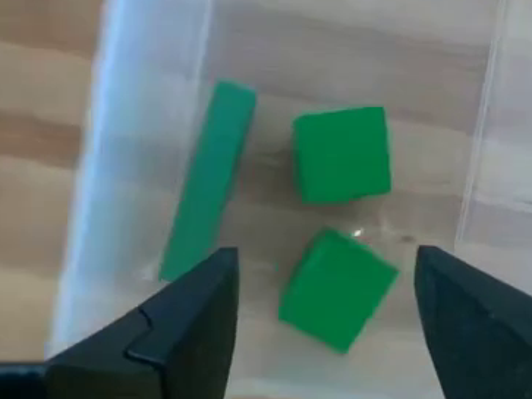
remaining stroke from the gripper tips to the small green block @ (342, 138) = 6.1 cm
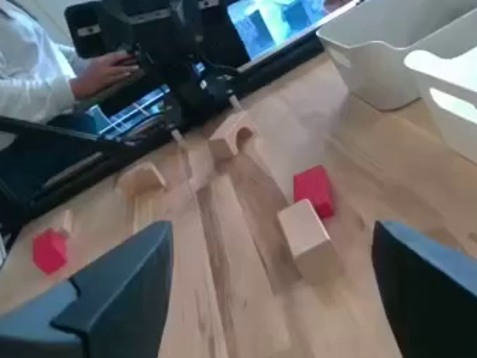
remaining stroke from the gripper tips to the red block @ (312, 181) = 28.8 cm
